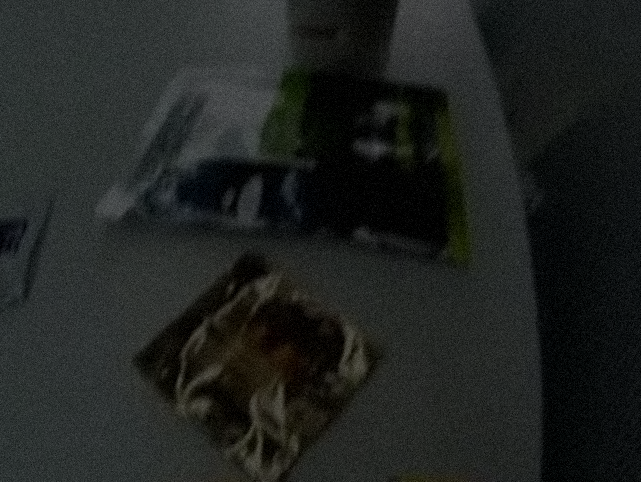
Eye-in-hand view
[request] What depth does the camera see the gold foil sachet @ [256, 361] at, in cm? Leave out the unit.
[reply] 13.7
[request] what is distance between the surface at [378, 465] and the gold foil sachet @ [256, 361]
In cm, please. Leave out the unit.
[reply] 5.3
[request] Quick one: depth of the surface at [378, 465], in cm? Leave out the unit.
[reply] 11.9
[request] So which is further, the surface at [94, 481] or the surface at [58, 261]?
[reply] surface at [58, 261]
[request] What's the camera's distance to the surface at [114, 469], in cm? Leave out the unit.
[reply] 11.1
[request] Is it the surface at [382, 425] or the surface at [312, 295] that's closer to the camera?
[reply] surface at [382, 425]
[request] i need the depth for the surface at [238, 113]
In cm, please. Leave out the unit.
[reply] 20.6
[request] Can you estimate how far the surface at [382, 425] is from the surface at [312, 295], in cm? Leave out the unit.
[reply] 5.2
